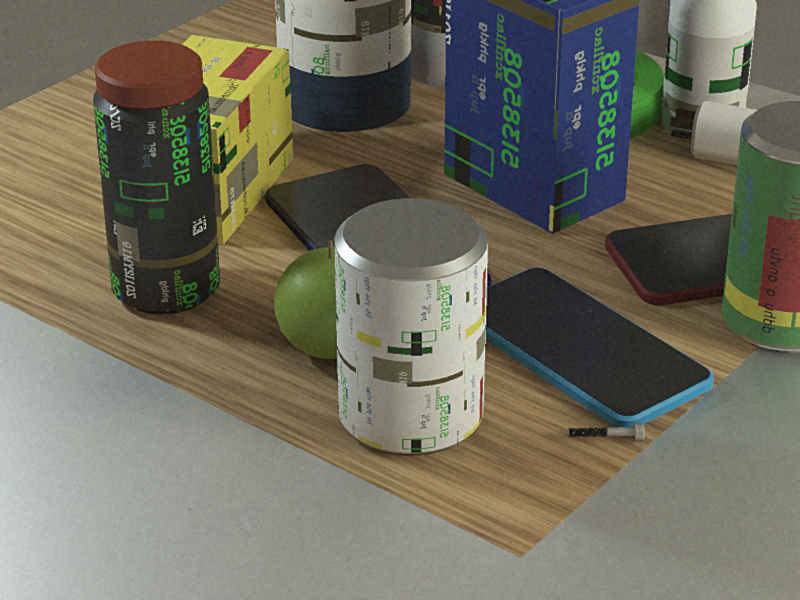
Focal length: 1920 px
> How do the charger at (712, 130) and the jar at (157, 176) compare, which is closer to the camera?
The jar, it seems.
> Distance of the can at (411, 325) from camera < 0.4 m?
No.
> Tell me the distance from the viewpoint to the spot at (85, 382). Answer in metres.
Close to 1.013 m.
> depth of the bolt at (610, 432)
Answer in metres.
I'd say 0.964 m.
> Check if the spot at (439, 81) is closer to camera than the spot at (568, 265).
No.
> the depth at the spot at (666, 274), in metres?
1.086 m.
